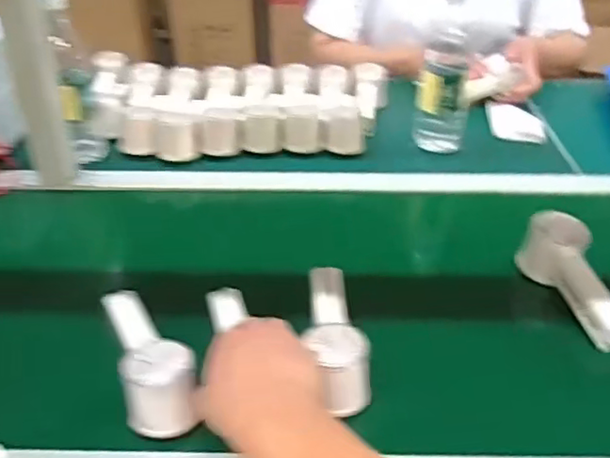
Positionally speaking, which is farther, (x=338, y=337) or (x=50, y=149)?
(x=50, y=149)

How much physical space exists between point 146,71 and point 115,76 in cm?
8.0

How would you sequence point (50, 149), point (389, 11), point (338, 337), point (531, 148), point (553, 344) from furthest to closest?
point (389, 11) > point (531, 148) > point (50, 149) > point (553, 344) > point (338, 337)

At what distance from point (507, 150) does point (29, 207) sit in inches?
27.41

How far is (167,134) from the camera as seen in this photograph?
2.884 feet

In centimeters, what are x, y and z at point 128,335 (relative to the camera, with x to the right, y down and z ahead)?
(-15.5, 9.4, 54.3)

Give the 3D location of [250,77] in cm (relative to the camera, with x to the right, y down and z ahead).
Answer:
(-9.1, -25.4, 103.7)

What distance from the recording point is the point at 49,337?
87.9cm

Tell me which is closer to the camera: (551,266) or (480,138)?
(551,266)

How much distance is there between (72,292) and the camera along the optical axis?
0.929 metres

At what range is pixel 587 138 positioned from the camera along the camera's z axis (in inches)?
40.76

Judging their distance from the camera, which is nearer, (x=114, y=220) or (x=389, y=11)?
(x=114, y=220)

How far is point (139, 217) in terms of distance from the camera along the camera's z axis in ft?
3.111

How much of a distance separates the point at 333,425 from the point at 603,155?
2.787ft

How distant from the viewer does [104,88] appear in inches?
40.28

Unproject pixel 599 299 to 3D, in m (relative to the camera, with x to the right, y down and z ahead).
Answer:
(0.280, 0.067, 0.586)

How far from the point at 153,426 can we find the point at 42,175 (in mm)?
456

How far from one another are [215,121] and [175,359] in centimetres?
46.7

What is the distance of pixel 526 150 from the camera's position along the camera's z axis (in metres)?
0.905

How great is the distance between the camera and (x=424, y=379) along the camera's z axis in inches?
27.14

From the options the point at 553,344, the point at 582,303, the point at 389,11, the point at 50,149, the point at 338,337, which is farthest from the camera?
the point at 389,11

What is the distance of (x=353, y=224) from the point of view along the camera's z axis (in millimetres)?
1008

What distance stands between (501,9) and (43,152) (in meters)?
0.881
